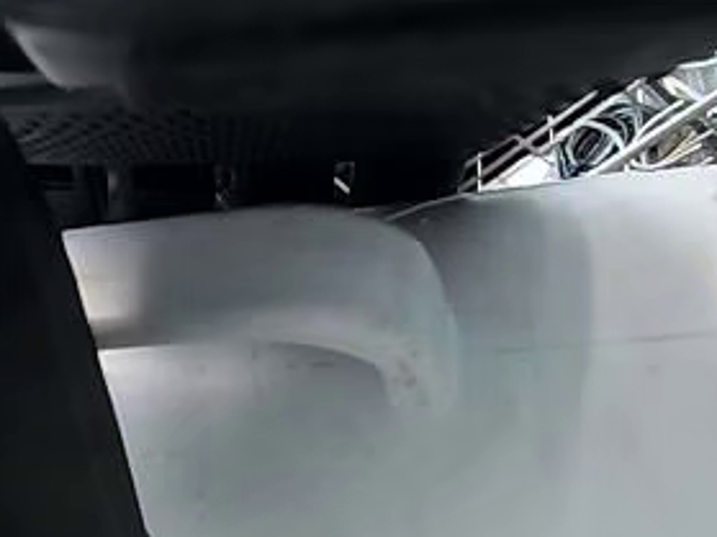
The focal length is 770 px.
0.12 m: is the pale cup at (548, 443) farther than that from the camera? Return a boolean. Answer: False
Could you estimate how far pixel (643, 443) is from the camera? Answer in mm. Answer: The camera is 92 mm from pixel (643, 443).
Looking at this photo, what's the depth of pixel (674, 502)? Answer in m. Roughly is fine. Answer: Pixel (674, 502) sits about 0.09 m away.
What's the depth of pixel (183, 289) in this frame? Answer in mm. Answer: 82 mm.
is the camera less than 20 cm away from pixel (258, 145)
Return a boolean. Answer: True
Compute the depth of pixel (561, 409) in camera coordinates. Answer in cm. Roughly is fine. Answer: Maybe 9 cm.
